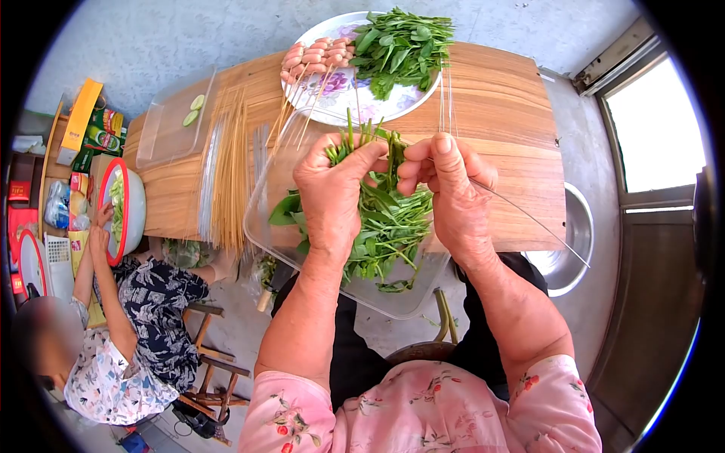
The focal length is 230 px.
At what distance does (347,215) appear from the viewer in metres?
0.213

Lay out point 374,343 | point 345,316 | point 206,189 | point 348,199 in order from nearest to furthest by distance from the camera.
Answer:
point 348,199
point 345,316
point 206,189
point 374,343

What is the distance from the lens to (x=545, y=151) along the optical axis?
1.240ft

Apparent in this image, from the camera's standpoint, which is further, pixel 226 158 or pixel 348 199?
pixel 226 158

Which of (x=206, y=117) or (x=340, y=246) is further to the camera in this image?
(x=206, y=117)

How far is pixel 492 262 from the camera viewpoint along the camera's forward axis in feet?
0.630

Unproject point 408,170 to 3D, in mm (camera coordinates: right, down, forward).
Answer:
(45, -49, 199)

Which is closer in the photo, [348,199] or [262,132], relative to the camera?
[348,199]

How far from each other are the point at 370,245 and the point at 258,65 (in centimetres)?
55.7

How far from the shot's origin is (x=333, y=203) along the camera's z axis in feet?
0.668

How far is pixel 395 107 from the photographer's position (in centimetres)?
41.7

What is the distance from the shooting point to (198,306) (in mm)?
841

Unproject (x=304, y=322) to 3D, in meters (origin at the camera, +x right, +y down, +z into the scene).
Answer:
(-0.057, 0.103, 0.228)

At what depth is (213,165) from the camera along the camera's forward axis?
19.02 inches

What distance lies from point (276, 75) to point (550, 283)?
112.2 centimetres

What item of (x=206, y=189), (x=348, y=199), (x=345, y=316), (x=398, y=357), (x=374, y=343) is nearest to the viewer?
(x=348, y=199)

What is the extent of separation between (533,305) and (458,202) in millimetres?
154

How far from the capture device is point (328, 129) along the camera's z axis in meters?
0.415

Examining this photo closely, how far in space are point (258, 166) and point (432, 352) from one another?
1.802 ft

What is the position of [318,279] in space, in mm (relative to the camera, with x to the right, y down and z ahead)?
(-39, 53, 223)

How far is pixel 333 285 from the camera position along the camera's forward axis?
0.234 meters

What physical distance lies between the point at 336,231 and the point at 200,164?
515 mm

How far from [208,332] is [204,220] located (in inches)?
28.14
